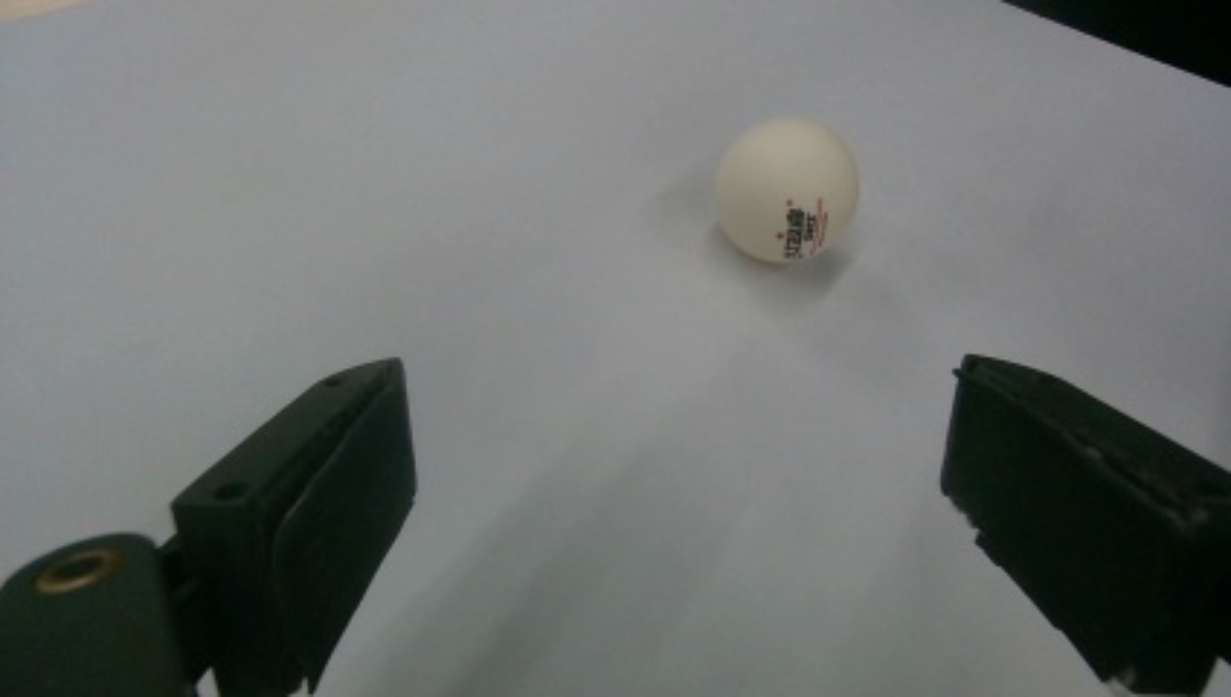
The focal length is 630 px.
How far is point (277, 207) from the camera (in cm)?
18.3
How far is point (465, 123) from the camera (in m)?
0.217
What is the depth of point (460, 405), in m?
0.150
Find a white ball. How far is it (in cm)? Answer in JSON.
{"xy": [788, 175], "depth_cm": 16.1}
